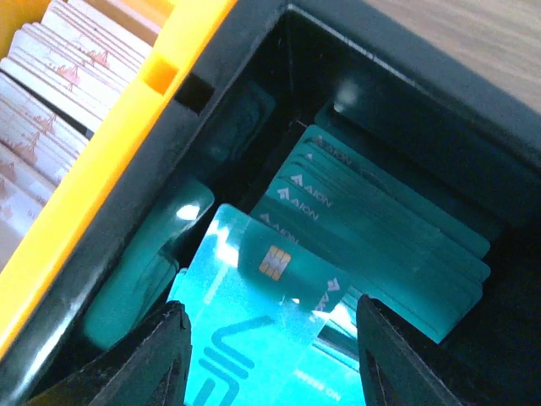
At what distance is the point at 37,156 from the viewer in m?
0.14

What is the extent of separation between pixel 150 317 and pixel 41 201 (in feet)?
0.31

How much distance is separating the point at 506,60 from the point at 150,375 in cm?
17.1

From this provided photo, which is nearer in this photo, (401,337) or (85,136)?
(401,337)

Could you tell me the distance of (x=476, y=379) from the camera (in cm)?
5.4

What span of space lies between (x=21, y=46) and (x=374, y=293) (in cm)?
17.8

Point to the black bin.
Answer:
(406, 127)

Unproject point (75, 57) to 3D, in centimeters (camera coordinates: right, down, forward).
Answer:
(-8.4, -6.2, 14.0)

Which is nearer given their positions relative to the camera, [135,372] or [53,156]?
[135,372]

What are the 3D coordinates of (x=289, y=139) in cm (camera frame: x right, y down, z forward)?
(0.8, -2.9, 14.7)

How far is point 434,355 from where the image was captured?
6.2 cm

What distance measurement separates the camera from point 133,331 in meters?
0.07

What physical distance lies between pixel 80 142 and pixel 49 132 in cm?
1.5

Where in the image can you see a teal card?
(245,347)

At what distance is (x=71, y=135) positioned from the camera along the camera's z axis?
0.454 ft

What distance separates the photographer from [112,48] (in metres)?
0.14

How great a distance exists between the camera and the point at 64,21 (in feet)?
0.46

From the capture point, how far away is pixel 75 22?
141 mm

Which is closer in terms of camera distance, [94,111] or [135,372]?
[135,372]
